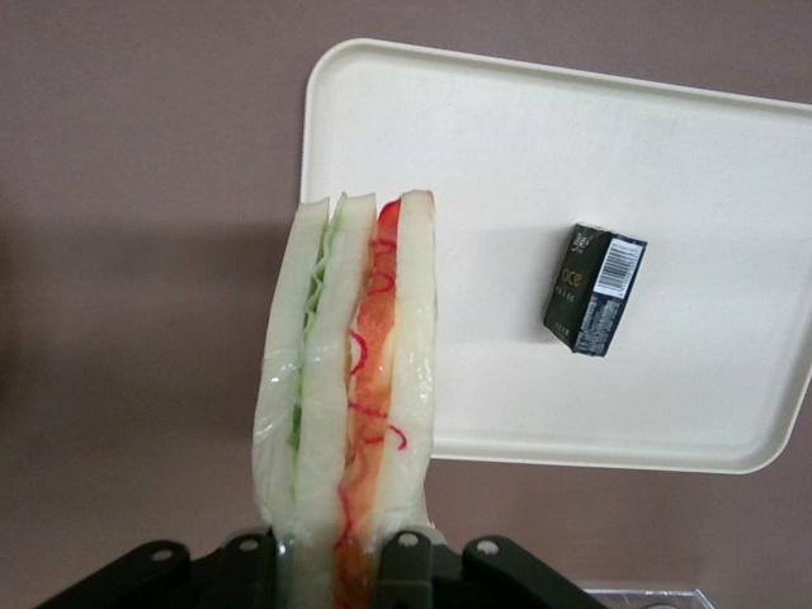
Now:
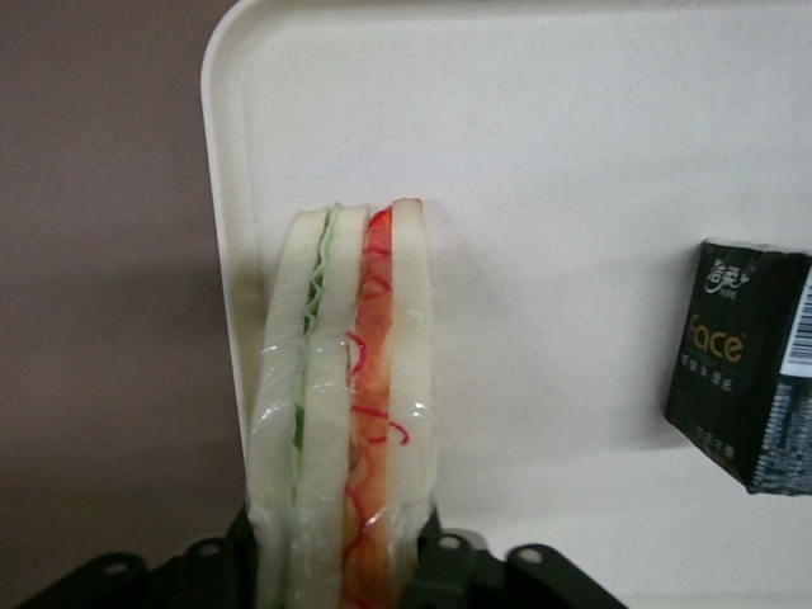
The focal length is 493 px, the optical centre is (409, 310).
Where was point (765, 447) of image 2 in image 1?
[582, 328]
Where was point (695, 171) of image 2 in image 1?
[577, 183]
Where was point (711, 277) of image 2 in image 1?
[574, 242]
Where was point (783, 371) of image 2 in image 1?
[594, 289]
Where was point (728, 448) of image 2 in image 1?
[567, 330]
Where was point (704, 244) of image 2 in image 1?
[576, 224]
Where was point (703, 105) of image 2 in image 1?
[585, 146]
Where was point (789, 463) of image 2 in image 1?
[592, 337]
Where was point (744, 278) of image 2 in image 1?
[587, 243]
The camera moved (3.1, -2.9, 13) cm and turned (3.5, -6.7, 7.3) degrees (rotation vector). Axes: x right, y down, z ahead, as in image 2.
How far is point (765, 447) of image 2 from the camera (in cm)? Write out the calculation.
In image 1: (582, 328)
Lens distortion: small
Corrected for the turn = (582, 328) rotated by (-3.5, 6.7, -7.3) degrees = (653, 333)
Disparity in y = 333 - 447 = -114 px
Pixels from centre = 333 - 310 = 23 px
Depth = (focal length * move down - pixels from centre * move ahead) / disparity = (493 * (-2.9) - 23 * 13) / (-114) = (-1429.7 - 299) / (-114) = -1728.7 / (-114) = 15.2 cm
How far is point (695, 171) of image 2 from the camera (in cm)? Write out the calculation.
In image 1: (577, 183)
Lens distortion: small
Corrected for the turn = (577, 183) rotated by (-3.5, 6.7, -7.3) degrees = (624, 185)
Disparity in x = 624 - 695 = -71 px
Pixels from centre = 624 - 409 = 215 px
Depth = (focal length * move right - pixels from centre * move ahead) / disparity = (493 * 3.1 - 215 * 13) / (-71) = (1528.3 - 2795) / (-71) = -1266.7 / (-71) = 17.8 cm
